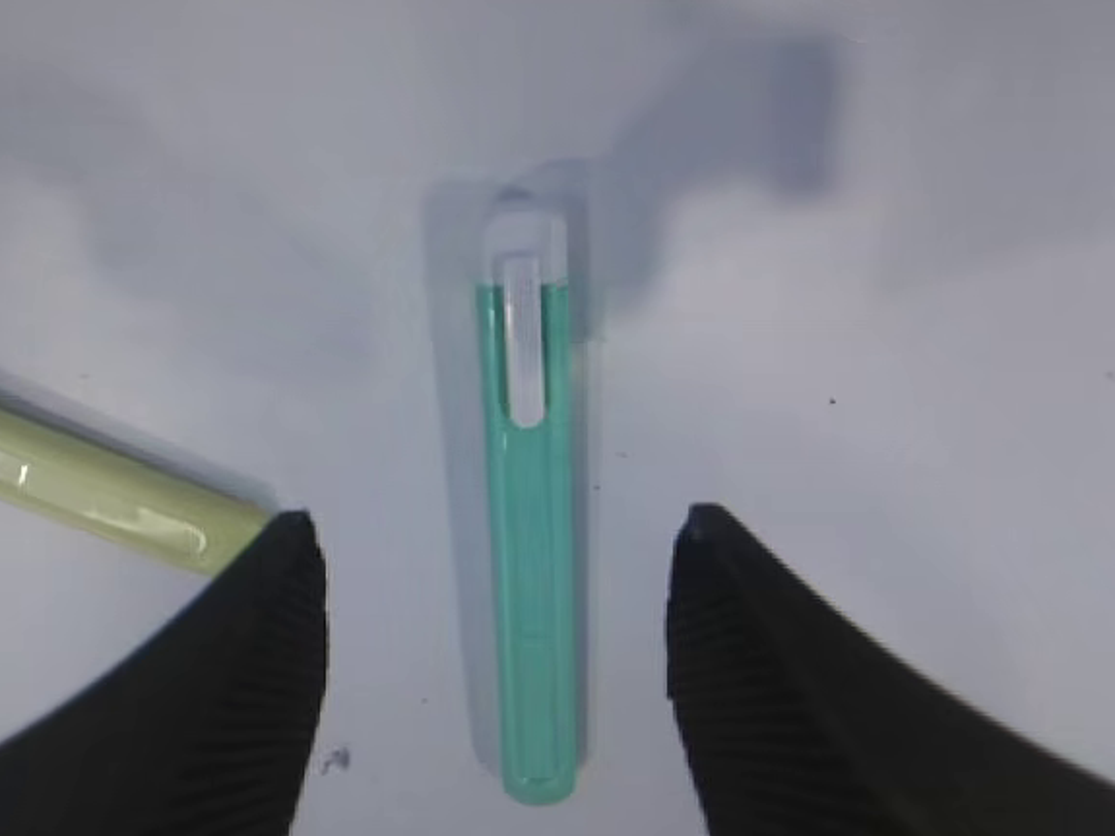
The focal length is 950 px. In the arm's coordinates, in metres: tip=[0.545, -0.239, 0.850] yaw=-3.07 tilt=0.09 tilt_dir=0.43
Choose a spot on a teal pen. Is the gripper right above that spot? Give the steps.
Teal pen: at (522, 293)
Where the gripper would land: (505, 377)
Gap right in the image ≈ 0.003 m
Gap up in the image ≈ 0.015 m
Image right, in the arm's axes = (cos(yaw), sin(yaw)) = (cos(-3.07), sin(-3.07)) = (-0.997, -0.072)
Image up, in the arm's axes = (-sin(yaw), cos(yaw)) = (0.072, -0.997)
Move = gap right × image right + gap up × image up = 0.003 × (-0.997, -0.072) + 0.015 × (0.072, -0.997) = (-0.002, -0.015) m
Goal = tip + move = (0.545, -0.239) + (-0.002, -0.015) = (0.543, -0.254) m
Length of the move = √((-0.002)² + (-0.015)²) = 0.015 m
Lined up (within 0.02 m)? 0.015 < 0.02, so yes
